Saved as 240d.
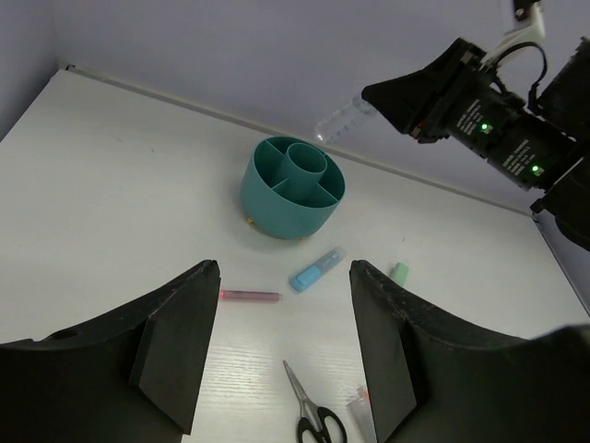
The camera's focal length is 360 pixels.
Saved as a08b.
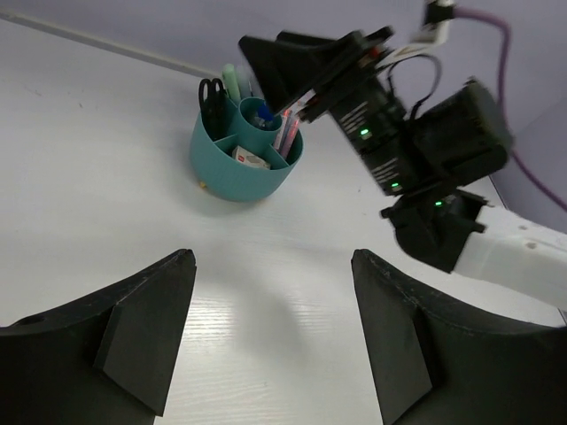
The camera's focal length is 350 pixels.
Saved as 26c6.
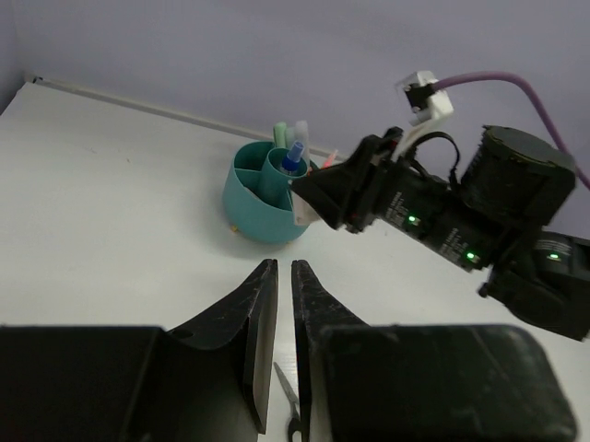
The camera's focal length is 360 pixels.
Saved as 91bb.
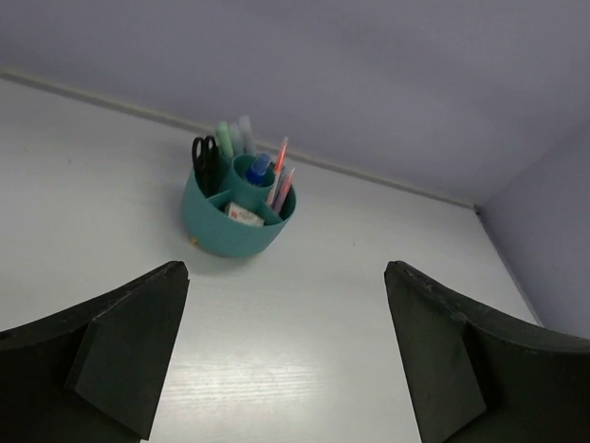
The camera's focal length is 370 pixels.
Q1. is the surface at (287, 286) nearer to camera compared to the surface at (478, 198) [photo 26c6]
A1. No

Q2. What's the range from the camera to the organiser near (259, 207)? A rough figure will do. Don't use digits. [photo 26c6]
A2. Forty-eight centimetres

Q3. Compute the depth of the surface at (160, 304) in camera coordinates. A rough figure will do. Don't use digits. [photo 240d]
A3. Nine centimetres

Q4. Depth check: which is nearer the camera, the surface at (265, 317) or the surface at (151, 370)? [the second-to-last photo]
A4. The surface at (151, 370)

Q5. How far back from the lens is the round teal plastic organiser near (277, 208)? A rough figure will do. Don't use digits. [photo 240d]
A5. Forty-nine centimetres

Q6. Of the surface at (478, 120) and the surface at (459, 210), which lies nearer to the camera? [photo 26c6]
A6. The surface at (459, 210)

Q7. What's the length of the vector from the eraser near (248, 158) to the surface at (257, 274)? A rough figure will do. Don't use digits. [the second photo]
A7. Fifteen centimetres

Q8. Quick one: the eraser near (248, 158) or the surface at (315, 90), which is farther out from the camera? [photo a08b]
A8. The eraser near (248, 158)

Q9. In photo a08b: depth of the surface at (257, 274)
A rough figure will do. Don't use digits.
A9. Forty-six centimetres

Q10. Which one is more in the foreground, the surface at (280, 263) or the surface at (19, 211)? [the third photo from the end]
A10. The surface at (19, 211)

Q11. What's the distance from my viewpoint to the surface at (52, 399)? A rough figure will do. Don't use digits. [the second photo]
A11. Six centimetres

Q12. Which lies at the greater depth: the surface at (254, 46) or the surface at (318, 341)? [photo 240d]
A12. The surface at (254, 46)

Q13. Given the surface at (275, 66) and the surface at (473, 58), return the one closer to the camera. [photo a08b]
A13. The surface at (275, 66)

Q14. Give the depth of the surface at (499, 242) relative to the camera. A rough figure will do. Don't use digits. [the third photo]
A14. Twenty-nine centimetres

